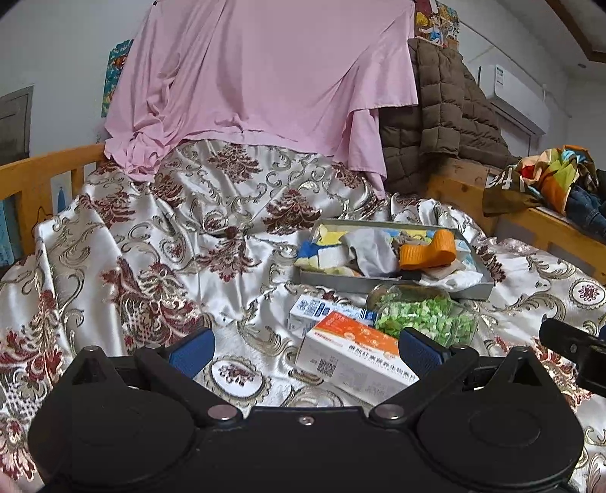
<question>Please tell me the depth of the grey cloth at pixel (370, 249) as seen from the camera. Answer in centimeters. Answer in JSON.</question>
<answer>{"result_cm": 49.7}</answer>
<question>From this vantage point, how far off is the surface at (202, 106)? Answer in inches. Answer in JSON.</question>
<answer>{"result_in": 39.9}</answer>
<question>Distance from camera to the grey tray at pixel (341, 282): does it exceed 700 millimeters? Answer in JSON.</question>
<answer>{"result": false}</answer>
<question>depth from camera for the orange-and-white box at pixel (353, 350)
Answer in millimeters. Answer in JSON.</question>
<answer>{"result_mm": 275}</answer>
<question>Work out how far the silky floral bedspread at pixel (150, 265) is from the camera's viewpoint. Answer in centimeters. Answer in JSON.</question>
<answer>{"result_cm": 35.7}</answer>
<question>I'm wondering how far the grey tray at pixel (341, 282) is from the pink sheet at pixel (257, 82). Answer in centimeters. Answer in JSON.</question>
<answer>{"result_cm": 95.8}</answer>
